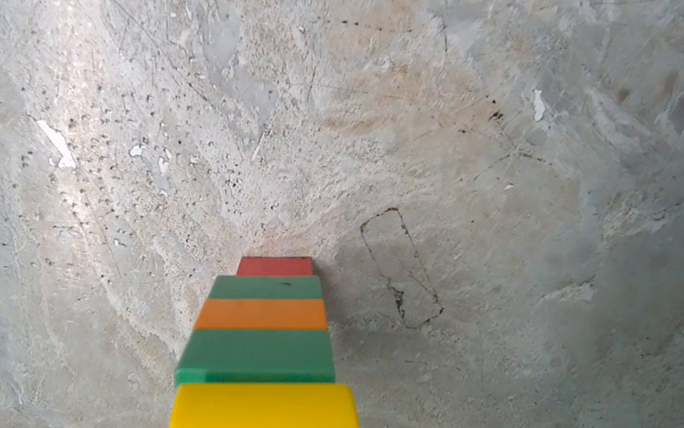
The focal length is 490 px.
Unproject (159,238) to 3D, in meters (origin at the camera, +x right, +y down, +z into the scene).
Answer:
(-0.085, 0.011, 0.218)

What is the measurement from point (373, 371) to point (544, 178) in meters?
0.109

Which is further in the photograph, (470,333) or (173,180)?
(470,333)

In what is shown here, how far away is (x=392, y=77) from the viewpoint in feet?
0.718

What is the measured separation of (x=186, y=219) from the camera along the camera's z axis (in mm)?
218

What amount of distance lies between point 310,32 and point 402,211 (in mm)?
81

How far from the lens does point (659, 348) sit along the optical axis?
0.838ft

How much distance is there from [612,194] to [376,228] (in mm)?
99

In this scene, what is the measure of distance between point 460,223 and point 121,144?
0.153m

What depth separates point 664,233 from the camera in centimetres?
24.5

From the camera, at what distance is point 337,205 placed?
0.225 meters

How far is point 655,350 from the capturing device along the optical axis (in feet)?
0.837

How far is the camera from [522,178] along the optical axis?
0.764 ft

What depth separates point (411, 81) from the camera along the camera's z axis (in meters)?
0.220

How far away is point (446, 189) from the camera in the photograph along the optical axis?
0.230 m

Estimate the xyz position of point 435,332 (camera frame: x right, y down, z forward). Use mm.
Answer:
(42, 54, 242)

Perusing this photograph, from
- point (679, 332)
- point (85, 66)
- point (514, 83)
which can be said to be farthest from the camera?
point (679, 332)

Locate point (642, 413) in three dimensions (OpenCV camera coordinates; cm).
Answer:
(14.3, 9.3, 26.1)

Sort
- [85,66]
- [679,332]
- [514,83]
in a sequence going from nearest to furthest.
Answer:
1. [85,66]
2. [514,83]
3. [679,332]

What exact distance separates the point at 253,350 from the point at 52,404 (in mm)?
193

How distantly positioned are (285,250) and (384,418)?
9.6 centimetres

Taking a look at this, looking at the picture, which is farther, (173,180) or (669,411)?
(669,411)

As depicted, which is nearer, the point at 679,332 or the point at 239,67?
the point at 239,67
